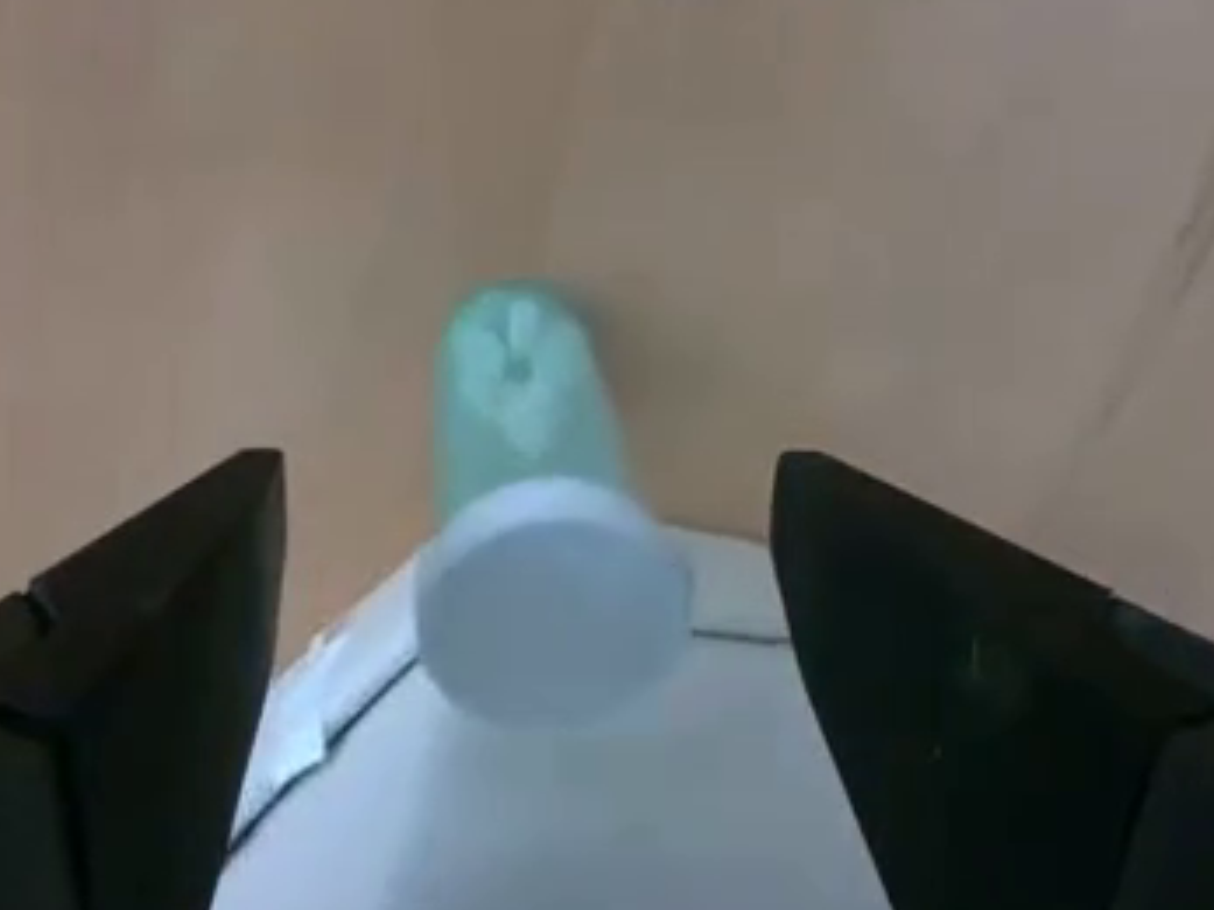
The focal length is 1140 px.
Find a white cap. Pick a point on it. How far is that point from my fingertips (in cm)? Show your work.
Where the fingertips would meet: pixel (553, 508), depth ≈ 11.0 cm
White cap: pixel (554, 575), depth ≈ 12.4 cm
Ahead = object depth - fingertip depth = 12.4 - 11.0 = 1.4 cm
Right of the fingertips ≈ 0.1 cm
Down from the fingertips ≈ 1.0 cm
Straight-line distance = √(ahead² + right² + down²) = √(1.4² + 0.1² + 1.0²) = 1.7 cm
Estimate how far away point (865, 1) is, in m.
0.16
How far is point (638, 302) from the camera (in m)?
0.18
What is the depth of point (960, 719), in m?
0.08
